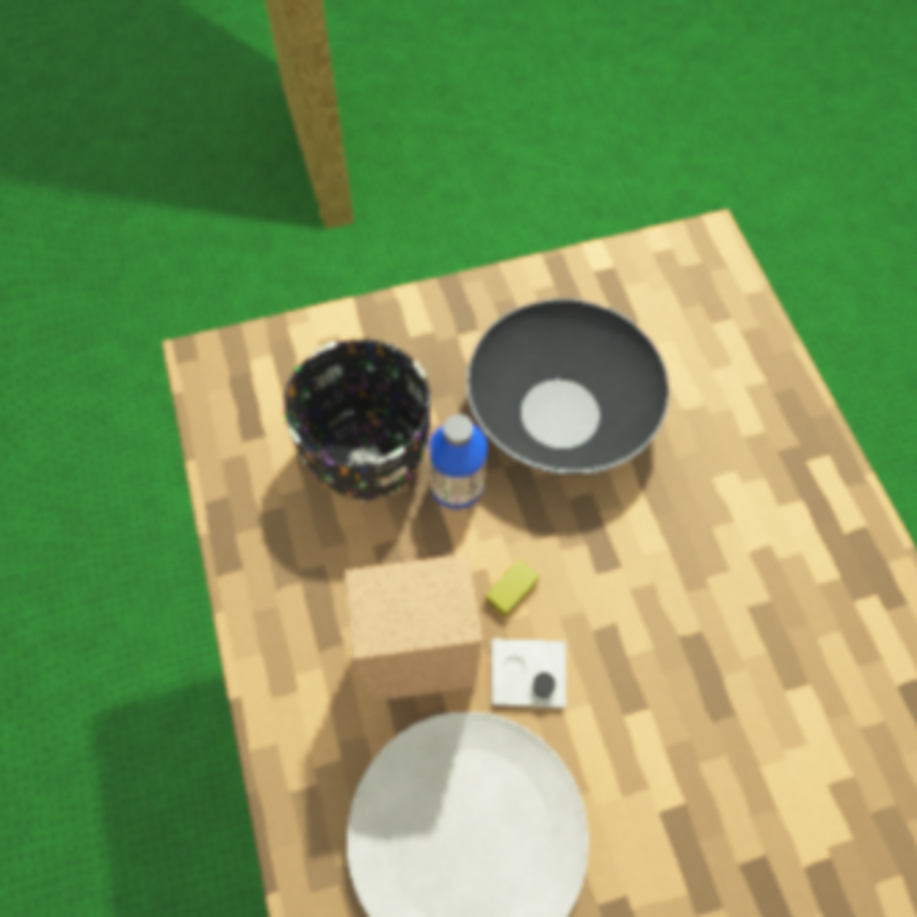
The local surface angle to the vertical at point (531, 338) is 43°.
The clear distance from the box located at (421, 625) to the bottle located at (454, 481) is 12.7cm.
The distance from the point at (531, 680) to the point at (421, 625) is 21.4cm.
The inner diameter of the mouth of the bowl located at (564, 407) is 22.9cm.
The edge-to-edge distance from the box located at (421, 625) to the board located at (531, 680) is 1.7cm.
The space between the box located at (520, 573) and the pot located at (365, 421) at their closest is 15.2cm.
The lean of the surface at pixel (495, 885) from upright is 90°.
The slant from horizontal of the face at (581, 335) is 47°.
